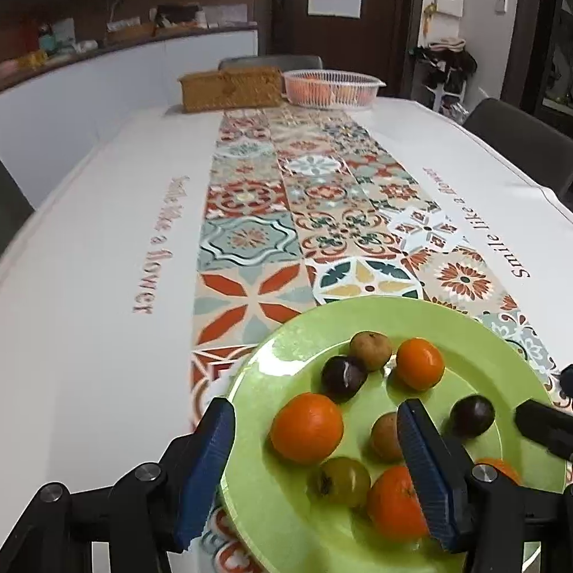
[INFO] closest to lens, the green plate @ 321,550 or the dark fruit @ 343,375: the green plate
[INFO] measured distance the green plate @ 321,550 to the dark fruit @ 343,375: 102 mm
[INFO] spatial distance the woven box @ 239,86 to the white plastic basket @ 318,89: 195 mm
